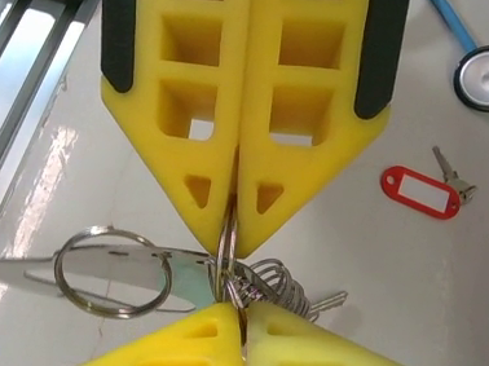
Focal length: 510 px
To hide the red-tagged key seen at [422, 193], which half of the photo should you cover, the right or left?
right

If the image centre were the origin and the x-axis pointed left, would the red-tagged key seen at [422, 193]'s x value be negative or positive?
negative

